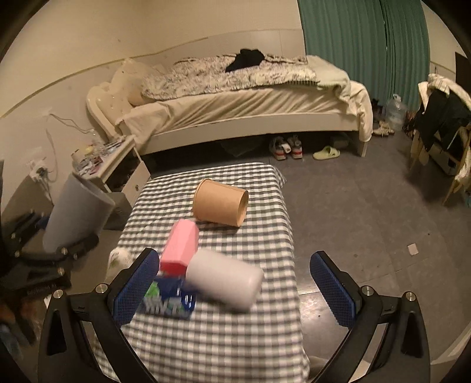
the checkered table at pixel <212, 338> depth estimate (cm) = 22
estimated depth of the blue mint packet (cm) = 21
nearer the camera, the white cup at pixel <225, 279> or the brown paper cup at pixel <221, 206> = white cup
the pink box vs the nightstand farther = nightstand
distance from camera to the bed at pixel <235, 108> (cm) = 107
